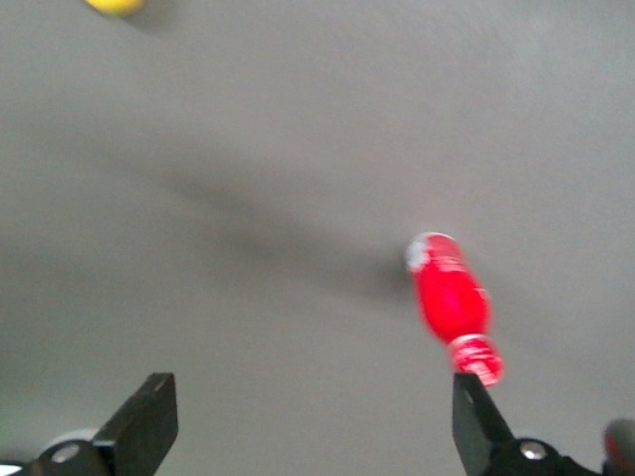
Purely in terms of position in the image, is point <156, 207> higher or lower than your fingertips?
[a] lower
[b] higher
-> [b] higher
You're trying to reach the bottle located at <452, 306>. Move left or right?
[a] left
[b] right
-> [b] right
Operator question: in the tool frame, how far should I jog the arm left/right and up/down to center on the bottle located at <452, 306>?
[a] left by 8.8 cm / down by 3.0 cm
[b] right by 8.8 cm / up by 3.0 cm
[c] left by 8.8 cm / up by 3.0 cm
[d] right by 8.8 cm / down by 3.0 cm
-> [d] right by 8.8 cm / down by 3.0 cm
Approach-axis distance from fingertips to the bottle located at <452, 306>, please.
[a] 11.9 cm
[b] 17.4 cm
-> [b] 17.4 cm
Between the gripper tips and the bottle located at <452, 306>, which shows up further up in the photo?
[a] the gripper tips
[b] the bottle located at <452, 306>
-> [b] the bottle located at <452, 306>
